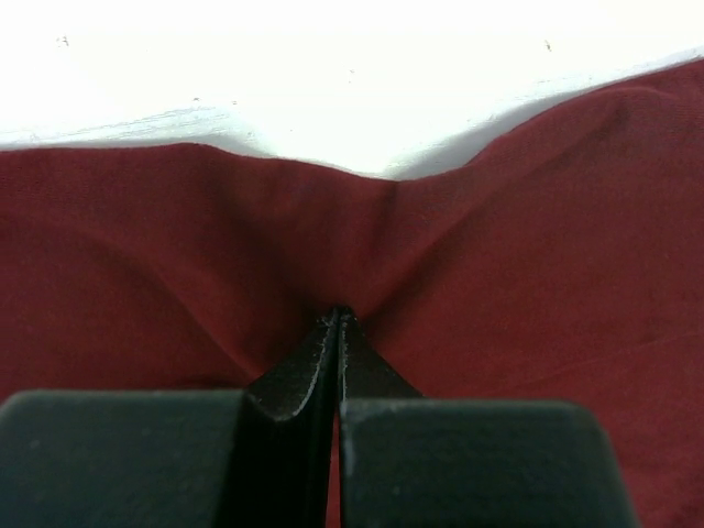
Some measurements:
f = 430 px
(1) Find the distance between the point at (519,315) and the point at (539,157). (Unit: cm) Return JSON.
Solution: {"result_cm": 5.4}
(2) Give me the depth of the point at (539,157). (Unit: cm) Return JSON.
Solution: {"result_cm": 13.3}
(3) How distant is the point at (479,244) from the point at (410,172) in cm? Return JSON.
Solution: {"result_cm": 3.3}
